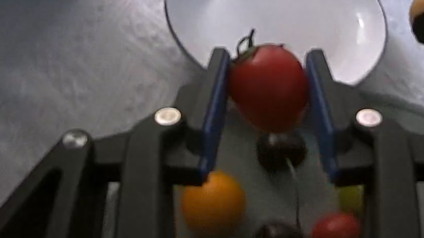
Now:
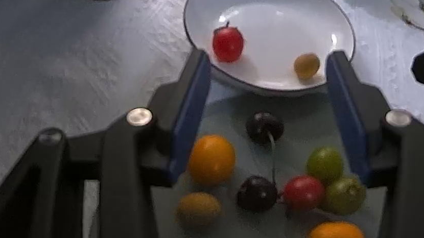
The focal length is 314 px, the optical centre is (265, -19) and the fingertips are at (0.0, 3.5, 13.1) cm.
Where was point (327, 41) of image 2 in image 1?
[351, 21]
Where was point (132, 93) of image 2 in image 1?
[103, 109]
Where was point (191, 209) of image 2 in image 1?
out of view
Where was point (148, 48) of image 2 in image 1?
[123, 46]
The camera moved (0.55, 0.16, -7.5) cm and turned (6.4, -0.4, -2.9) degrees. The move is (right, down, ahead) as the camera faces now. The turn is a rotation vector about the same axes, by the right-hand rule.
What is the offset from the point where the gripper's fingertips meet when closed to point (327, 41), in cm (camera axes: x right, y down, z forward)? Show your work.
Match in image 1: (351, 21)
Lens distortion: small
With the camera's turn undone = (351, 21) rotated by (-6.4, 0.4, 2.9) degrees = (352, 62)
Disparity in x = 352 - 327 = 25 px
Pixels from centre = 352 - 265 = 87 px
Depth = (focal length * move right - pixels from centre * move ahead) / disparity = (314 * 0.55 - 87 * (-7.5)) / 25 = (172.7 - (-652.5)) / 25 = 825.2 / 25 = 33.0 cm
Right of the camera: about 6.8 cm
Down from the camera: about 6.5 cm
Offset = (right, down, depth) - fingertips = (6.8, 6.5, 33.0) - (0.0, 3.5, 13.1) = (6.8, 3.0, 19.9) cm
Would the fingertips close on that exact spot? no
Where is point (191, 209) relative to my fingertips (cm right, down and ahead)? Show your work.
Match in image 1: out of view, so can't triangulate
Depth by eye: about 15.0 cm
Right of the camera: about -4.5 cm
Down from the camera: about 13.9 cm
Offset = (right, down, depth) - fingertips = (-4.5, 13.9, 15.0) - (0.0, 3.5, 13.1) = (-4.5, 10.4, 1.9) cm
Would the fingertips close on that exact spot? no
